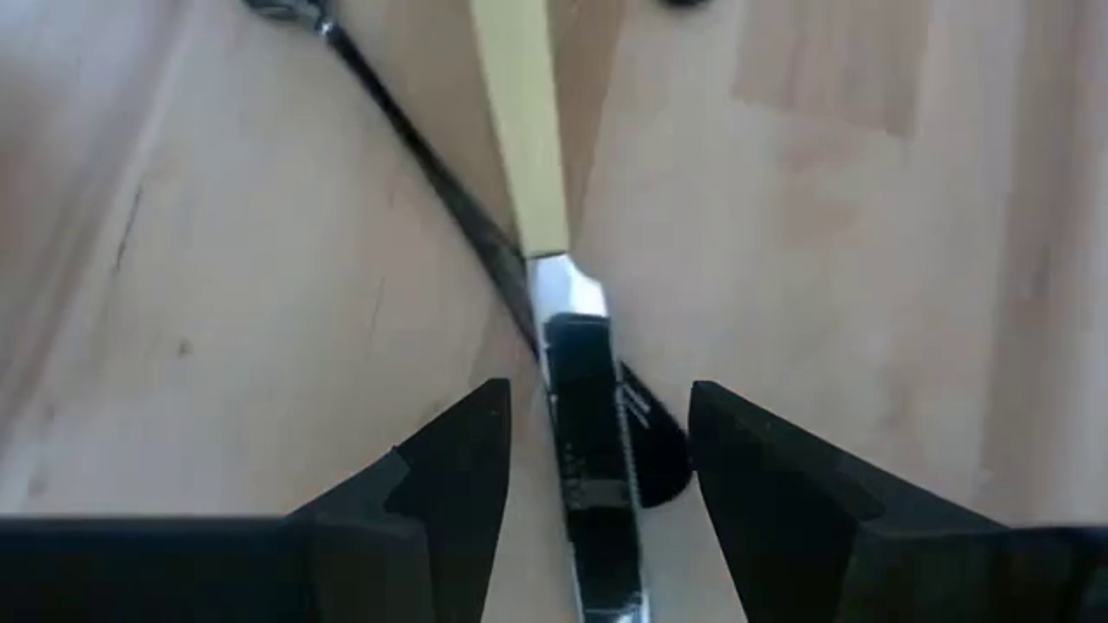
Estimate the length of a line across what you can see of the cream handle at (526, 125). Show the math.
Real size: about 1.4 cm
Edges: (495, 129), (557, 122)
Size in pixels = sqrt((557 - 495)^2 + (129 - 122)^2) = 62 px
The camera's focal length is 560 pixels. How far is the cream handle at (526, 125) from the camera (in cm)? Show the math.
Depth = focal length * real size / size in pixels = 560 * 1.4 / 62 = 12.6 cm
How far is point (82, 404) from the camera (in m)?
0.125
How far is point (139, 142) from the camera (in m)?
0.135
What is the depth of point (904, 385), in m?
0.124
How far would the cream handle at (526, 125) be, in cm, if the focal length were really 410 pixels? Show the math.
Depth = focal length * real size / size in pixels = 410 * 1.4 / 62 = 9.3 cm
